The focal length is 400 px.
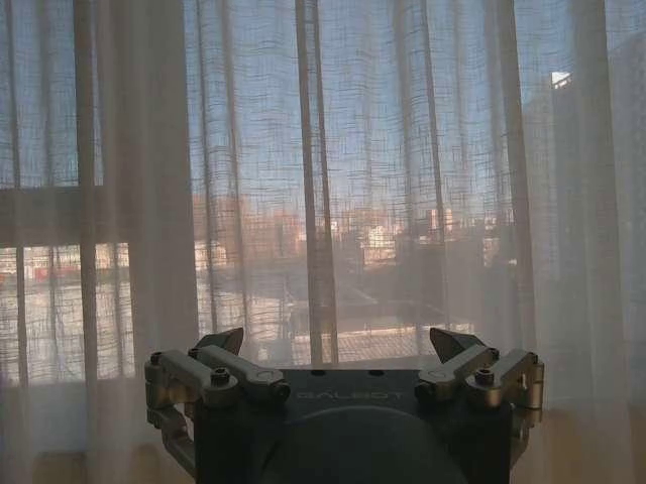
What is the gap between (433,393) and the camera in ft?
0.366
